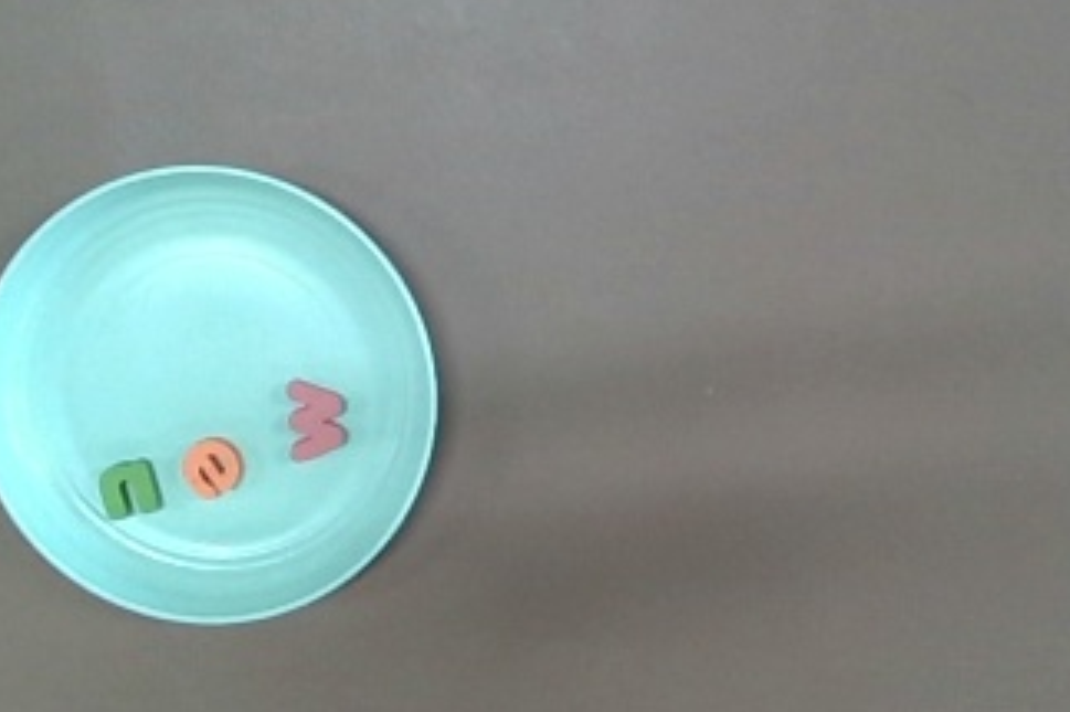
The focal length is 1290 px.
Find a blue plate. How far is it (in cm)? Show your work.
Location: (200, 385)
Endpoints: (203, 167), (203, 620)
Apparent span = 620 − 167 = 453 px
True span ≈ 19.8 cm
Distance = focal length × true span / apparent span = 1290 × 19.8 / 453 = 56.4 cm
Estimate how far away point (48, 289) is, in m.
0.56
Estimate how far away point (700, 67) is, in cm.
55.5
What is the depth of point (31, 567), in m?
0.58
